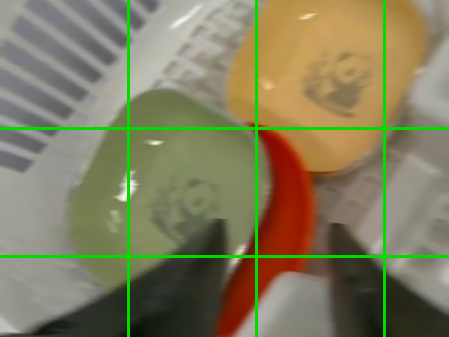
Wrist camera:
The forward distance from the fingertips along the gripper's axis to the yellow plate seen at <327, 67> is 24.1 cm.
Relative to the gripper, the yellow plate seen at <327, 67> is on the right.
